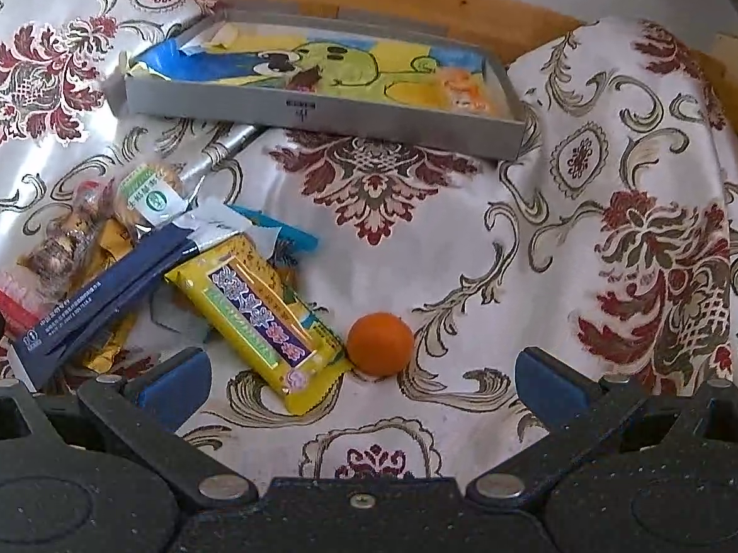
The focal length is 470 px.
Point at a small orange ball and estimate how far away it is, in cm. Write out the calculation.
Position in the image: (380, 342)
Edge pixels: (346, 344), (414, 344)
Size in pixels = 414 - 346 = 68 px
True size ~ 3.7 cm
Distance = focal length * true size / size in pixels = 470 * 3.7 / 68 = 25.6 cm
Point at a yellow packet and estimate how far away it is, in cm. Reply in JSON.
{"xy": [237, 291], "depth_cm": 25.1}
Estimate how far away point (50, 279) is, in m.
0.250
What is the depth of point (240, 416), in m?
0.209
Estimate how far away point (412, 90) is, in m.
0.470
